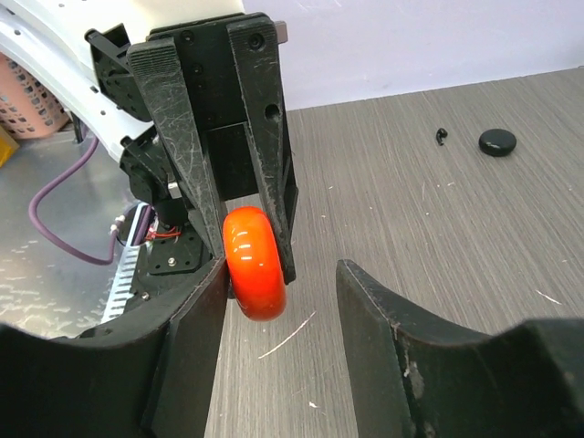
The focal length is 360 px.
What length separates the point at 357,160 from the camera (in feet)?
1.809

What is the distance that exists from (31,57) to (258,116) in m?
0.338

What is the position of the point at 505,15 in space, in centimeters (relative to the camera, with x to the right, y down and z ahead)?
(37.7, -35.9, 61.4)

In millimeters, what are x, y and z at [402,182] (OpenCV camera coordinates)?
(164, -57, 507)

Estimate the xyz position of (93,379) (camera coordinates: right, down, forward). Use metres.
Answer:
(-0.027, 0.022, 0.050)

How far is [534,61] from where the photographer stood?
67.5cm

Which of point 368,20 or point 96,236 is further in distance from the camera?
point 368,20

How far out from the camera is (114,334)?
7.1 cm

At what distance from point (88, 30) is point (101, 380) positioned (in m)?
0.322

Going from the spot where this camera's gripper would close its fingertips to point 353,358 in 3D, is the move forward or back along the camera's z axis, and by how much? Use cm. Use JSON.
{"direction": "back", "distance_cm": 3.8}

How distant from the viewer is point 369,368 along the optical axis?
0.092 m

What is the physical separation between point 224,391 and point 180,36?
0.319 metres

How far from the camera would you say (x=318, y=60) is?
66.2 centimetres

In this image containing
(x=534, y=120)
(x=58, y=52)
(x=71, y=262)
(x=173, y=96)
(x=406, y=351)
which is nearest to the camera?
(x=406, y=351)

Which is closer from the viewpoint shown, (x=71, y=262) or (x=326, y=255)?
(x=326, y=255)

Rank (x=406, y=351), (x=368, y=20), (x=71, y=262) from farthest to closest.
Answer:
(x=368, y=20)
(x=71, y=262)
(x=406, y=351)

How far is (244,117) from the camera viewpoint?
19.5cm

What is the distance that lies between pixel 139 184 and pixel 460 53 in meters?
0.613

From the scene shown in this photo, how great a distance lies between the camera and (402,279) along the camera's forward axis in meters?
0.410

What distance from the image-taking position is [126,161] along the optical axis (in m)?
0.406

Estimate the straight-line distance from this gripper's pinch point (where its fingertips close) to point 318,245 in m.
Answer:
0.312

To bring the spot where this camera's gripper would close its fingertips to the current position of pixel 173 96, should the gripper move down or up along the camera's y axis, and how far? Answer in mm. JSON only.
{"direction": "up", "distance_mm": 76}

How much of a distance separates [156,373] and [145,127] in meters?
0.381

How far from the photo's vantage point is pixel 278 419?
334 millimetres

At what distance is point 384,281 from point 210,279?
0.327 meters

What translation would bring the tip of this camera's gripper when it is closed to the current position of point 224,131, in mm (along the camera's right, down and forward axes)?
(-32, -68, 48)

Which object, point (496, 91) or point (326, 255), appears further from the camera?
point (496, 91)
